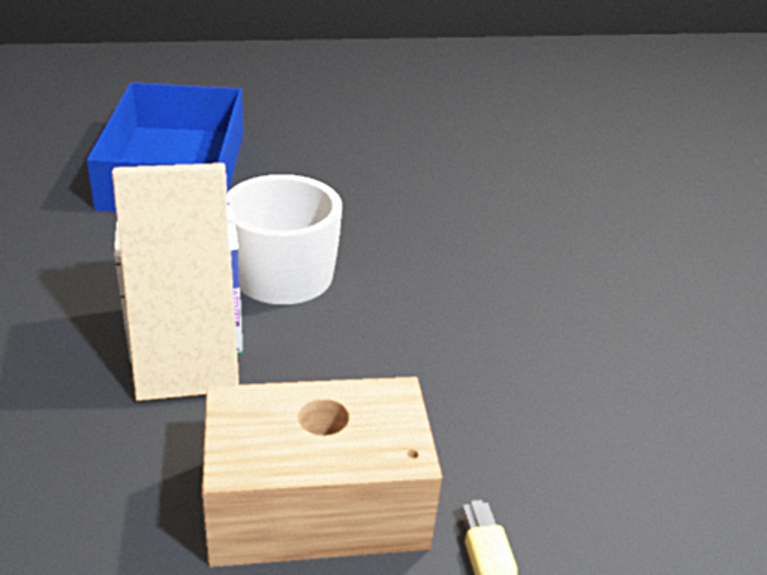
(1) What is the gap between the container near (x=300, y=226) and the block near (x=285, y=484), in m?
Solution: 0.119
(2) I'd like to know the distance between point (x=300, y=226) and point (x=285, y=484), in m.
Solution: 0.244
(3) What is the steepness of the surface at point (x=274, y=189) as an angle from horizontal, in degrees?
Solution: 89
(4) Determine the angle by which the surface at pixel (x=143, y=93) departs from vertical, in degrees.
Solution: 0
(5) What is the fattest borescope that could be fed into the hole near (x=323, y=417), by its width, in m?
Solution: 0.023
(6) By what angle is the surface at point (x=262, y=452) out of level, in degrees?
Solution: 0
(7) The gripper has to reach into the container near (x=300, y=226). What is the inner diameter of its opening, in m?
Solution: 0.062
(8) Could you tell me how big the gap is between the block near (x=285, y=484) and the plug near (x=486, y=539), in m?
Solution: 0.016
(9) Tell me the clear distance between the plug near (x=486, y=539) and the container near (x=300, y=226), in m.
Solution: 0.180
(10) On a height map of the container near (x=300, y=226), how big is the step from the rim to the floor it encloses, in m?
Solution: 0.050
